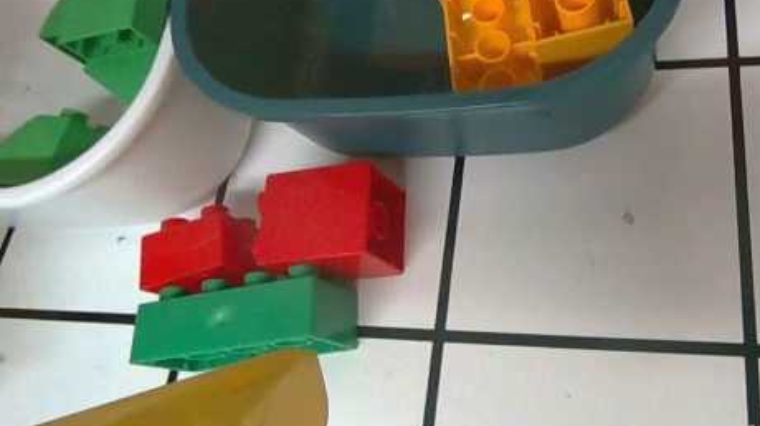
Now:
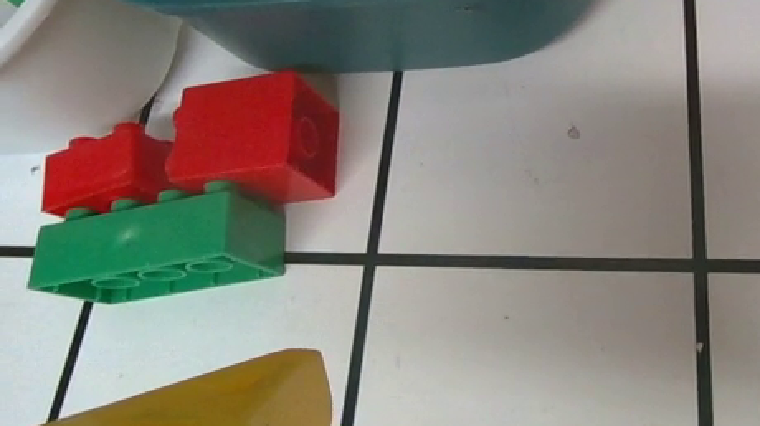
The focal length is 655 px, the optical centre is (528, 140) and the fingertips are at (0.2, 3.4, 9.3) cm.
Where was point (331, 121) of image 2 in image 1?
[399, 202]
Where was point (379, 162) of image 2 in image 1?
[444, 242]
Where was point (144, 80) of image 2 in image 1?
[224, 160]
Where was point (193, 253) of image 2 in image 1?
[280, 334]
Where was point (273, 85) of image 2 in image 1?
[350, 175]
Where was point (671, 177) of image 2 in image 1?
[721, 264]
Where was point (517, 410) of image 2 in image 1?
out of view
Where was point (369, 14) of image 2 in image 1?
[440, 120]
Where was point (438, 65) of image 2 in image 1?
[499, 152]
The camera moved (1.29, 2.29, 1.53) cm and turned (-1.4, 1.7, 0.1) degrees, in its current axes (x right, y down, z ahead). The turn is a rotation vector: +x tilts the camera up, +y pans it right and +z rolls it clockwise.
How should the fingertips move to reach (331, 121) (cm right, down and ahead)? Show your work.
Same point in image 1: (399, 202)
Lens distortion: small
With the camera's turn undone = (399, 202) rotated by (1.4, -1.7, -0.1) degrees = (379, 186)
Disparity in y = 186 - 121 = 65 px
Pixels from centre = 186 - 140 = 46 px
Depth = (focal length × move down - pixels from centre × move ahead) / disparity = (655 × 2.29 - 46 × 1.53) / 65 = (1499.95 - 70.38) / 65 = 1429.57 / 65 = 22.0 cm
Right of the camera = (x - centre x) × depth / focal length = (331 - 528) × 22.0 / 655 = -6.6 cm
Down from the camera = (y - centre y) × depth / focal length = (121 - 140) × 22.0 / 655 = -0.6 cm
From the fingertips = (right, down, depth) - fingertips = (-6.6, -0.6, 22.0) - (0.2, 3.4, 9.3) = (-6.8, -4.0, 12.7) cm
Between the fingers? no
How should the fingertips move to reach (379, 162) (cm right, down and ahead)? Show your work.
Same point in image 1: (444, 242)
Lens distortion: small
With the camera's turn undone = (444, 242) rotated by (1.4, -1.7, -0.1) degrees = (425, 226)
Disparity in y = 226 - 162 = 64 px
Pixels from centre = 226 - 140 = 86 px
Depth = (focal length × move down - pixels from centre × move ahead) / disparity = (655 × 2.29 - 86 × 1.53) / 64 = (1499.95 - 131.58) / 64 = 1368.37 / 64 = 21.4 cm
Right of the camera = (x - centre x) × depth / focal length = (379 - 528) × 21.4 / 655 = -4.9 cm
Down from the camera = (y - centre y) × depth / focal length = (162 - 140) × 21.4 / 655 = 0.7 cm
From the fingertips = (right, down, depth) - fingertips = (-4.9, 0.7, 21.4) - (0.2, 3.4, 9.3) = (-5.1, -2.7, 12.1) cm
Between the fingers? no
